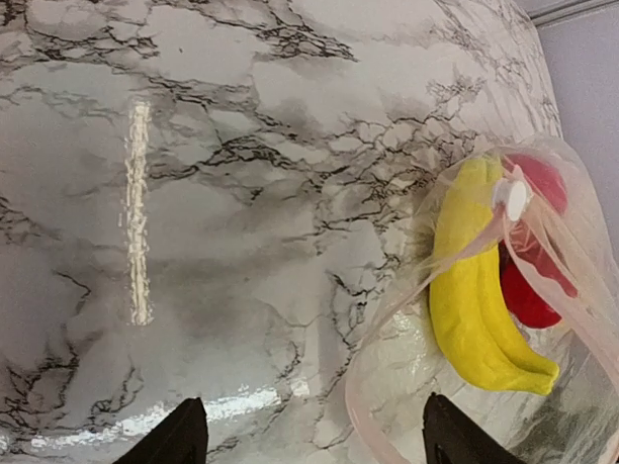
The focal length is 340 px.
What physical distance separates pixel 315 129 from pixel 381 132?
51 millimetres

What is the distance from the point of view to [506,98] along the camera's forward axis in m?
0.34

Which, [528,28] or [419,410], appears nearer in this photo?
[419,410]

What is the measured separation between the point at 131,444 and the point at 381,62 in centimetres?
25.8

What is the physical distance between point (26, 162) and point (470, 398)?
346 millimetres

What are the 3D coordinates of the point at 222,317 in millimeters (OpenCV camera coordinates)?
(-37, 37, 140)

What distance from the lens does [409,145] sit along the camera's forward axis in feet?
0.71

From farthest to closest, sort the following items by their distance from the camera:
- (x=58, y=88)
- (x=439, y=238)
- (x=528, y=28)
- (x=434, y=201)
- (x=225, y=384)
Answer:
(x=528, y=28) → (x=434, y=201) → (x=439, y=238) → (x=225, y=384) → (x=58, y=88)

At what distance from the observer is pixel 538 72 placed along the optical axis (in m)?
0.46

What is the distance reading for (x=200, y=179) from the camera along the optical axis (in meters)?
0.14

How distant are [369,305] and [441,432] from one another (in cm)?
11.2

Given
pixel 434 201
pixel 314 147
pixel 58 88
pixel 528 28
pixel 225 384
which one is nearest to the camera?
pixel 58 88

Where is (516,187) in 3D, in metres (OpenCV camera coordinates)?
(0.077, -0.017, 0.112)

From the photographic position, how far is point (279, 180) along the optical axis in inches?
6.29

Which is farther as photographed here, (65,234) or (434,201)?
(434,201)

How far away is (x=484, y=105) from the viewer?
0.30 m

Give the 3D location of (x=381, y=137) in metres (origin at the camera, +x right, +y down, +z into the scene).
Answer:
(0.044, -0.058, 0.202)

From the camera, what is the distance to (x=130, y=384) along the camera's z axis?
0.376 ft

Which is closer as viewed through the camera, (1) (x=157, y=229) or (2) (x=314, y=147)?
(1) (x=157, y=229)

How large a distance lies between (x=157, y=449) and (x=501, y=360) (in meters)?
0.22

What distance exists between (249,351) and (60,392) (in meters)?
0.09

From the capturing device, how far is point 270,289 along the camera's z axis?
0.15m

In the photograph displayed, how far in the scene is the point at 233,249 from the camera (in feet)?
0.48
